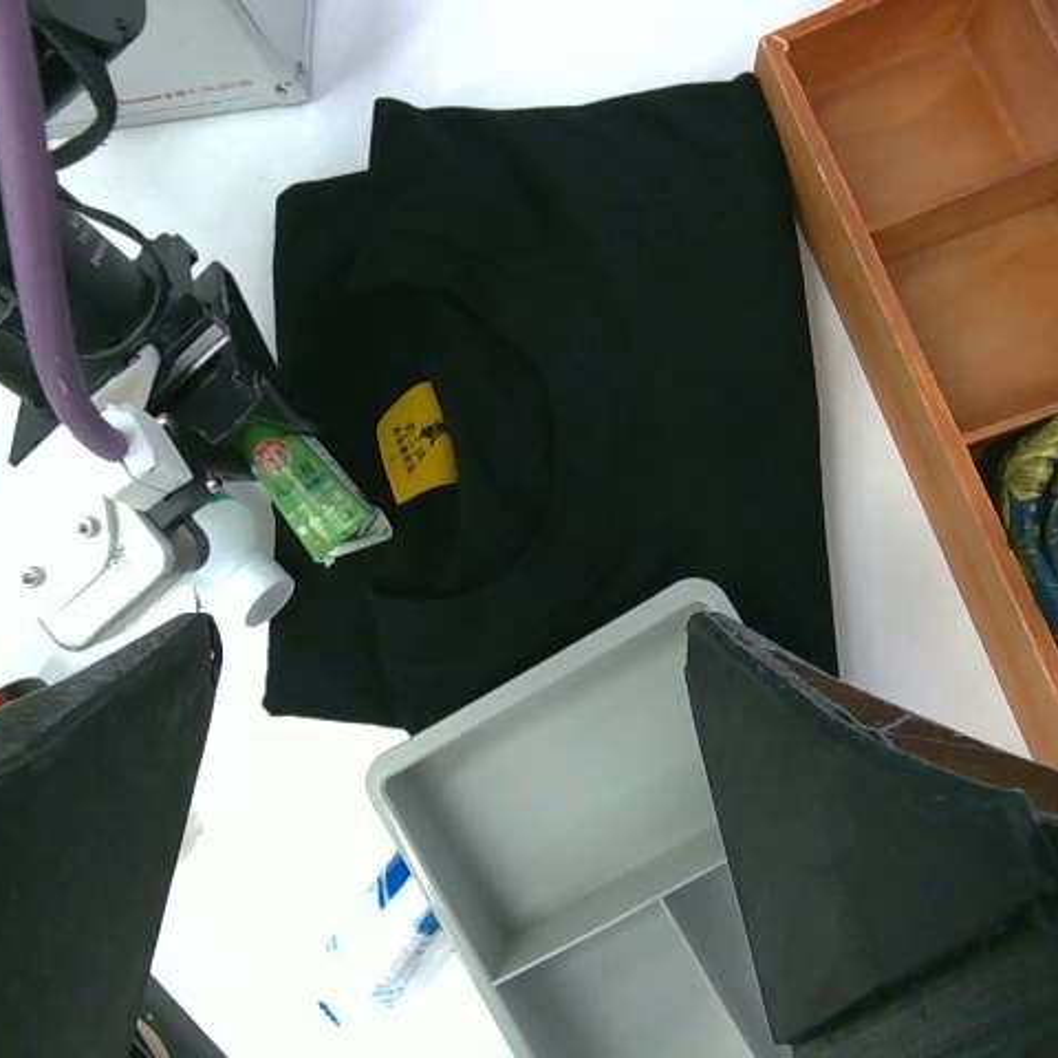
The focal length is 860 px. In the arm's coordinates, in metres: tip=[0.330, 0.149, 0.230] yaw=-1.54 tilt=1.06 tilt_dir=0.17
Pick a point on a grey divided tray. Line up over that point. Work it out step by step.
Grey divided tray: at (552, 814)
Spot straight below the gripper: (559, 648)
Offset right in the image ≈ -0.009 m
Offset up in the image ≈ -0.063 m
Image right, in the arm's axes = (cos(yaw), sin(yaw)) = (cos(-1.54), sin(-1.54)) = (0.031, -1.000)
Image up, in the arm's axes = (-sin(yaw), cos(yaw)) = (1.000, 0.031)
Move = offset right × image right + offset up × image up = -0.009 × (0.031, -1.000) + (-0.063) × (1.000, 0.031) = (-0.063, 0.007) m
New position = tip + move = (0.330, 0.149) + (-0.063, 0.007) = (0.267, 0.156) m
Length of the move = √((-0.063)² + 0.007²) = 0.063 m
Lined up already (within 0.02 m)? 0.063 ≥ 0.02, so no
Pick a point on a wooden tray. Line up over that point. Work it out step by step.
Wooden tray: at (968, 137)
Spot straight below the gripper: (559, 648)
Offset right in the image ≈ 0.163 m
Offset up in the image ≈ 0.204 m
Image right, in the arm's axes = (cos(yaw), sin(yaw)) = (cos(-1.54), sin(-1.54)) = (0.031, -1.000)
Image up, in the arm's axes = (-sin(yaw), cos(yaw)) = (1.000, 0.031)
Move = offset right × image right + offset up × image up = 0.163 × (0.031, -1.000) + 0.204 × (1.000, 0.031) = (0.209, -0.157) m
New position = tip + move = (0.330, 0.149) + (0.209, -0.157) = (0.539, -0.008) m
Length of the move = √(0.209² + (-0.157)²) = 0.261 m
Lined up already (within 0.02 m)? 0.261 ≥ 0.02, so no
